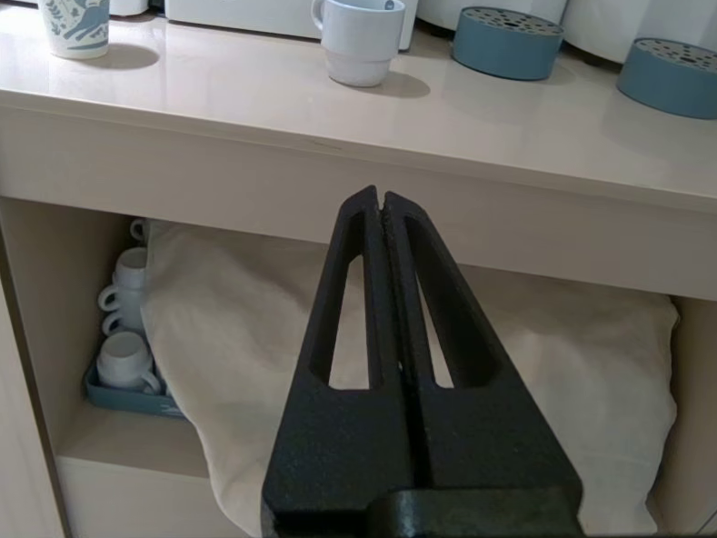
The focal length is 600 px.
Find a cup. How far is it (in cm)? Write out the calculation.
Location: (359, 17)
Edges: (321, 32), (398, 45)
Size in pixels = √((398 − 321)² + (45 − 32)²) = 78 px
True size ≈ 7.3 cm
Depth = focal length × true size / size in pixels = 600 × 7.3 / 78 = 56.2 cm
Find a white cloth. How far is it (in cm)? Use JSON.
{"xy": [585, 333], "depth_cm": 74.9}
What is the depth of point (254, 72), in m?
0.568
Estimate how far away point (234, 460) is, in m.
0.745
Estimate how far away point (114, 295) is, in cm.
83.0
